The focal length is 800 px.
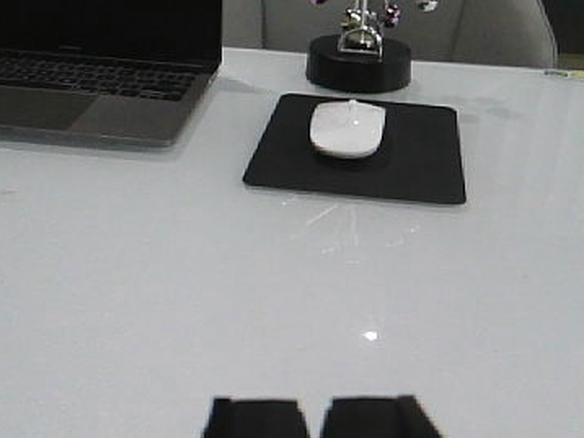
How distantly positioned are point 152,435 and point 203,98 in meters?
0.440

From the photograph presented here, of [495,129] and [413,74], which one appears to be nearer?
[495,129]

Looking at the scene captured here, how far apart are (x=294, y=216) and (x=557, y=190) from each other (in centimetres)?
20.6

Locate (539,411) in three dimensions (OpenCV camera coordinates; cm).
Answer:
(11.7, 9.1, 37.8)

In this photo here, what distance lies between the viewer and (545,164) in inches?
25.43

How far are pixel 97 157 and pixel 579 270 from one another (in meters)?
0.356

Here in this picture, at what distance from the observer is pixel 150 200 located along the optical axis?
0.558 meters

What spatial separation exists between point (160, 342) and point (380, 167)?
0.267m

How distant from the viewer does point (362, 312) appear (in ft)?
1.459

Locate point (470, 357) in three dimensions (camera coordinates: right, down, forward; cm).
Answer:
(9.3, 7.1, 41.4)

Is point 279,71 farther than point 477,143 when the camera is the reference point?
Yes

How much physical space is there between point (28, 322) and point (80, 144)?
23.9cm

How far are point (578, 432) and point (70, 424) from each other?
0.230 meters

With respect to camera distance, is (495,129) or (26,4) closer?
(495,129)

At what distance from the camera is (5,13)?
81.4 cm

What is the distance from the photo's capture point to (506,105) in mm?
763

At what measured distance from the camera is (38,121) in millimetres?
648

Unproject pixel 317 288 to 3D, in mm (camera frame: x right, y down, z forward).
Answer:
(15, 40, 465)

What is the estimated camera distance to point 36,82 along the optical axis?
72.9cm

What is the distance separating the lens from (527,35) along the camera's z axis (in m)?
0.911

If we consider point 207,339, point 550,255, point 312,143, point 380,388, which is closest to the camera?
point 380,388

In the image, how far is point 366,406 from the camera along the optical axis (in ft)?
0.381

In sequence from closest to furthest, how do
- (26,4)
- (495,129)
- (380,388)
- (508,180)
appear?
(380,388), (508,180), (495,129), (26,4)
